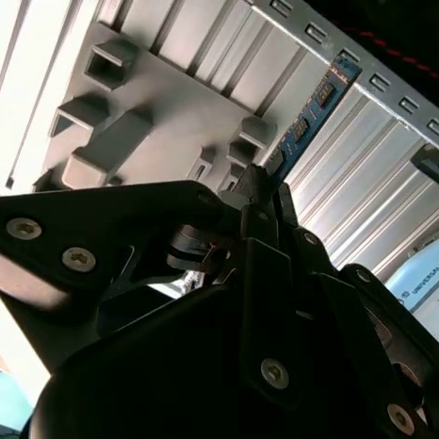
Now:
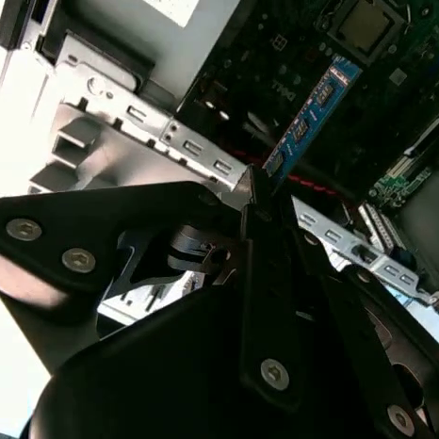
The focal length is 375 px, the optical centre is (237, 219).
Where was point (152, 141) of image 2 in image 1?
[193, 66]
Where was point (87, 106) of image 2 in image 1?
[123, 25]
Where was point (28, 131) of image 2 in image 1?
[55, 57]
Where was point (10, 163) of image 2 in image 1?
[34, 96]
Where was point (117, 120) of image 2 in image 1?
[155, 42]
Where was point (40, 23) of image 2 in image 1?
out of view
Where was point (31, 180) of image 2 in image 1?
[60, 108]
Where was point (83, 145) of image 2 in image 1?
[120, 64]
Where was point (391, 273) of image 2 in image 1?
out of view
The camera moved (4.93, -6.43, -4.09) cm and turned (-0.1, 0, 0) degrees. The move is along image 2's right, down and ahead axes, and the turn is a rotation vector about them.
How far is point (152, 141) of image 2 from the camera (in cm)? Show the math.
Match in image 1: (193, 66)
Lens distortion: small
With the camera's turn undone = (193, 66) rotated by (0.1, 0, 0) degrees = (193, 65)
Shift in y = 65 − 141 = -76 px
Pixels from centre = 65 − 219 = -154 px
Depth = (focal length × move down − pixels from centre × move ahead) ÷ shift = (375 × (-6.43) − (-154) × (-4.09)) ÷ (-76) = (-2411.25 − 629.86) ÷ (-76) = -3041.11 ÷ (-76) = 40.0 cm
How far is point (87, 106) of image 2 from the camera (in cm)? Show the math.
Match in image 1: (123, 25)
Lens distortion: small
With the camera's turn undone = (123, 25) rotated by (0.1, 0, 0) degrees = (123, 24)
Shift in y = 24 − 106 = -82 px
Pixels from centre = 24 − 219 = -195 px
Depth = (focal length × move down − pixels from centre × move ahead) ÷ shift = (375 × (-6.43) − (-195) × (-4.09)) ÷ (-82) = (-2411.25 − 797.55) ÷ (-82) = -3208.8 ÷ (-82) = 39.1 cm
